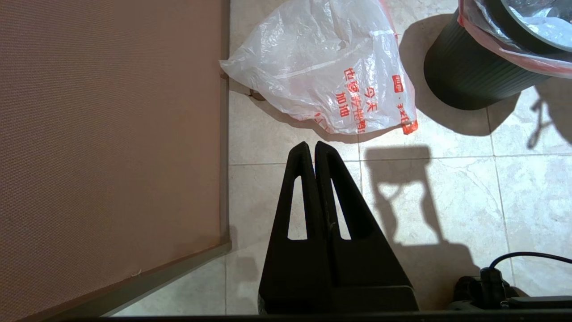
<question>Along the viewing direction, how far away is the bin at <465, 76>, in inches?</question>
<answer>22.5</answer>
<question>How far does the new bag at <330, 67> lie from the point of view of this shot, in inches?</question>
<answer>23.8</answer>
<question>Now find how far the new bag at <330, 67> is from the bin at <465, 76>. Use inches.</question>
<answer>10.4</answer>
